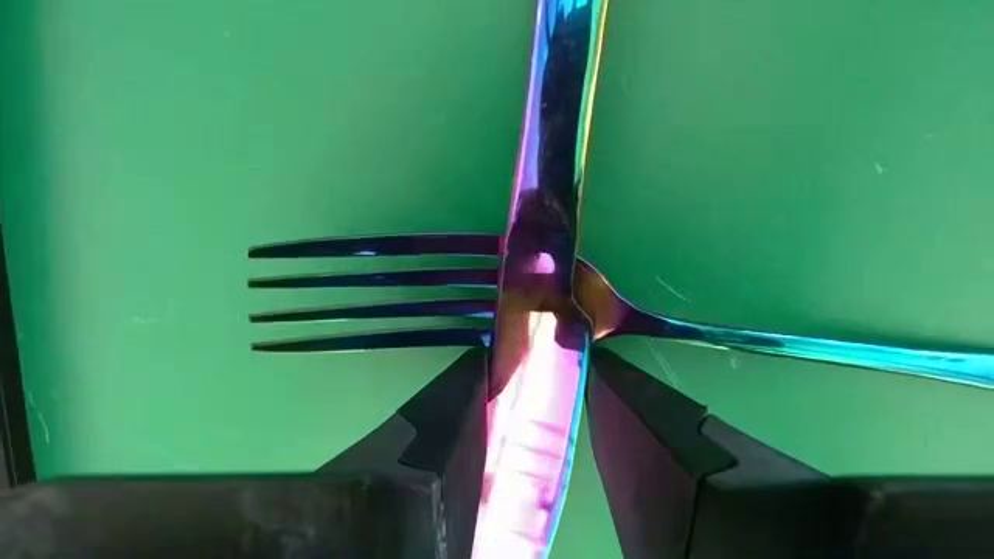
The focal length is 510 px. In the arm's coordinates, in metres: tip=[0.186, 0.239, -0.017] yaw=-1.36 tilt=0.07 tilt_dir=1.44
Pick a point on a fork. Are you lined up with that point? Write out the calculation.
Fork: pixel (385, 280)
Where the gripper would land: (547, 372)
Offset right in the image ≈ -0.032 m
Offset up in the image ≈ 0.021 m
Image right, in the arm's axes = (cos(yaw), sin(yaw)) = (cos(-1.36), sin(-1.36)) = (0.209, -0.978)
Image up, in the arm's axes = (-sin(yaw), cos(yaw)) = (0.978, 0.209)
Move = offset right × image right + offset up × image up = -0.032 × (0.209, -0.978) + 0.021 × (0.978, 0.209) = (0.014, 0.036) m
New position = tip + move = (0.186, 0.239) + (0.014, 0.036) = (0.200, 0.275) m
Length of the move = √(0.014² + 0.036²) = 0.039 m
Lined up (within 0.02 m)? 0.039 ≥ 0.02, so no
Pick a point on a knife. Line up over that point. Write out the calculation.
Knife: pixel (536, 395)
Where the gripper would land: (547, 372)
Offset right in the image ≈ -0.002 m
Offset up in the image ≈ -0.001 m
Image right, in the arm's axes = (cos(yaw), sin(yaw)) = (cos(-1.36), sin(-1.36)) = (0.209, -0.978)
Image up, in the arm's axes = (-sin(yaw), cos(yaw)) = (0.978, 0.209)
Move = offset right × image right + offset up × image up = -0.002 × (0.209, -0.978) + (-0.001) × (0.978, 0.209) = (-0.001, 0.002) m
New position = tip + move = (0.186, 0.239) + (-0.001, 0.002) = (0.185, 0.241) m
Length of the move = √((-0.001)² + 0.002²) = 0.002 m
Lined up before moving (within 0.02 m)? 0.002 < 0.02, so yes
